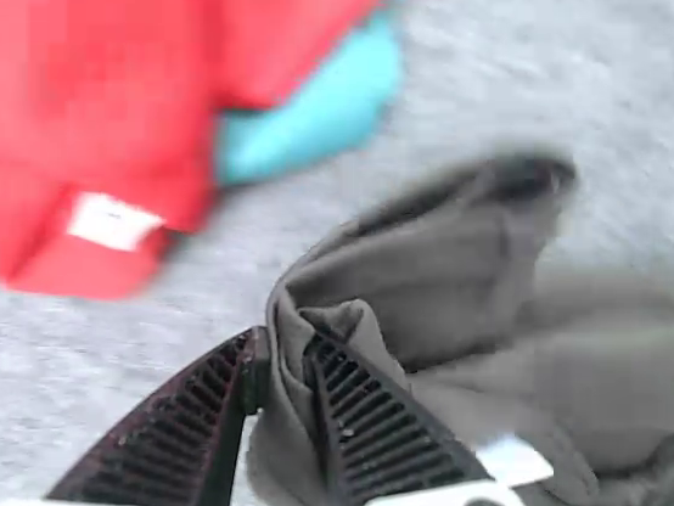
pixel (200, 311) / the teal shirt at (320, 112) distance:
8.2 cm
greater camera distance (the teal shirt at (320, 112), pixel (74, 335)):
pixel (74, 335)
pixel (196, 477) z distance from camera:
8.4 cm
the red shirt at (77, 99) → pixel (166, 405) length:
6.8 cm
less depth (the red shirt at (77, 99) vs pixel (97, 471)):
pixel (97, 471)
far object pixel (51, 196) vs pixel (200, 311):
pixel (200, 311)
